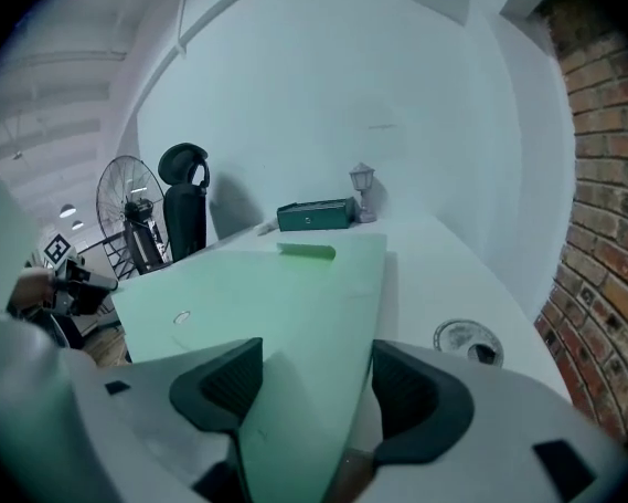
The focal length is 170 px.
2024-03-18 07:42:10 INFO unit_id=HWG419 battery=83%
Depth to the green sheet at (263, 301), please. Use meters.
0.160 metres

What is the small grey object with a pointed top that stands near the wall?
It is a small decorative model of a lantern or lamp post.

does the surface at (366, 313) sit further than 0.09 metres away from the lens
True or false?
True

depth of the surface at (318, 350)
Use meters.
0.101 metres

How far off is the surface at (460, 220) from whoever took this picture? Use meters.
0.434 metres

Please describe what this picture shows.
A gripper holds a pale green, folder-like sheet over a white table, with a dark green box and a small lantern-shaped ornament near a white wall, a fan and a black chair to the left, and a brick wall to the right.

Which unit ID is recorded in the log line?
HWG419

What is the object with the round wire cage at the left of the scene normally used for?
It is normally used to move air and cool a space.

